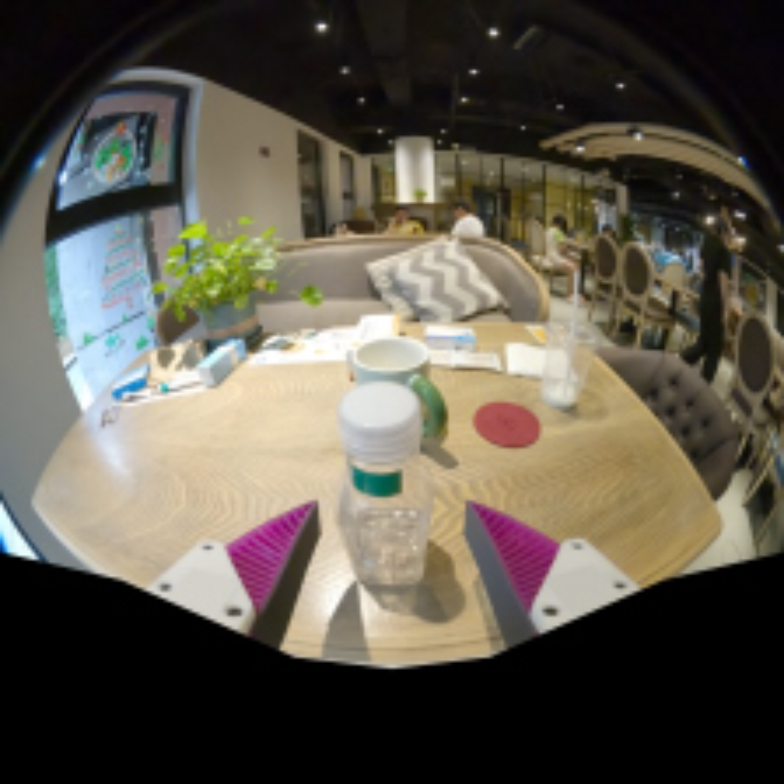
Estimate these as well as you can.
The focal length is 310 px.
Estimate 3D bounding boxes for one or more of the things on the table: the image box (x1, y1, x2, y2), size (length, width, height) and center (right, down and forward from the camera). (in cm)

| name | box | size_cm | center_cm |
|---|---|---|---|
| clear plastic bottle | [340, 382, 434, 584] | [5.0, 4.5, 16.4] | [-0.2, 7.9, 17.8] |

